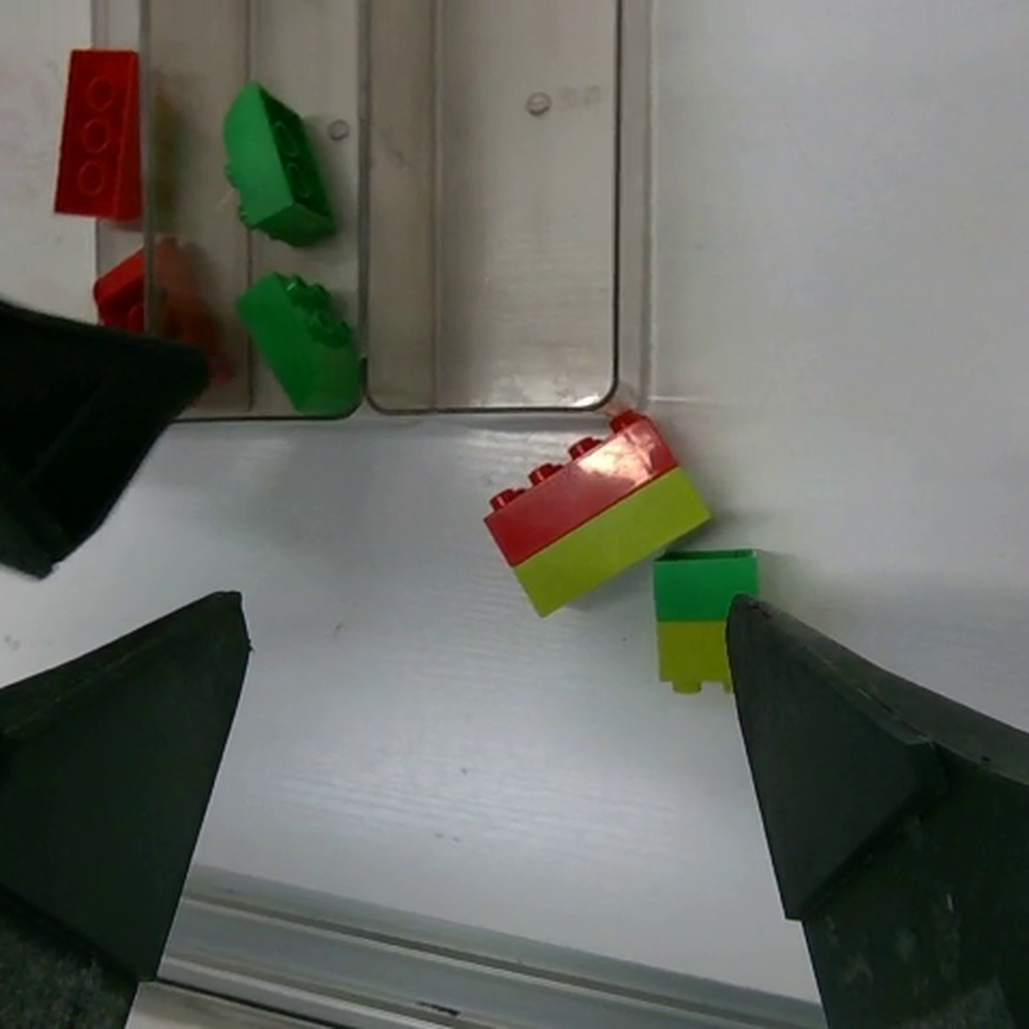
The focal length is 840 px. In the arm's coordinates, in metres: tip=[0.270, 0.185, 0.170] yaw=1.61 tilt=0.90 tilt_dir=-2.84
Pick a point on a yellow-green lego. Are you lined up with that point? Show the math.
Yellow-green lego: at (665, 509)
Going straight down, the gripper lands at: (622, 563)
Error right in the image ≈ 0.013 m
Error up in the image ≈ 0.018 m
Image right, in the arm's axes = (cos(yaw), sin(yaw)) = (cos(1.61), sin(1.61)) = (-0.039, 0.999)
Image up, in the arm's axes = (-sin(yaw), cos(yaw)) = (-0.999, -0.039)
Move = error right · image right + error up · image up = 0.013 · (-0.039, 0.999) + 0.018 · (-0.999, -0.039) = (-0.018, 0.012) m
New position = tip + move = (0.270, 0.185) + (-0.018, 0.012) = (0.252, 0.197) m
Length of the move = √((-0.018)² + 0.012²) = 0.022 m
Lined up (within 0.02 m)? 0.022 ≥ 0.02, so no
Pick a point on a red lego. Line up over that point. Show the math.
Red lego: at (99, 144)
Going straight down, the gripper lands at: (622, 563)
Error right in the image ≈ -0.207 m
Error up in the image ≈ 0.159 m
Image right, in the arm's axes = (cos(yaw), sin(yaw)) = (cos(1.61), sin(1.61)) = (-0.039, 0.999)
Image up, in the arm's axes = (-sin(yaw), cos(yaw)) = (-0.999, -0.039)
Move = error right · image right + error up · image up = -0.207 · (-0.039, 0.999) + 0.159 · (-0.999, -0.039) = (-0.151, -0.213) m
New position = tip + move = (0.270, 0.185) + (-0.151, -0.213) = (0.119, -0.028) m
Length of the move = √((-0.151)² + (-0.213)²) = 0.261 m
Lined up before moving (within 0.02 m)? 0.261 ≥ 0.02, so no
